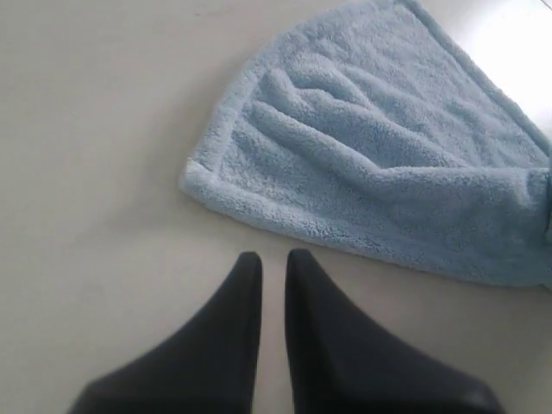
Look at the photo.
From the lens, the surface at (197,96) is about 28.6 cm away.
The distance from the camera to the towel at (371,164) is 29.2 cm.
The camera sees the surface at (445,188) at a depth of 30.1 cm.
From the viewpoint of this photo, the surface at (232,41) is 32.0 cm away.
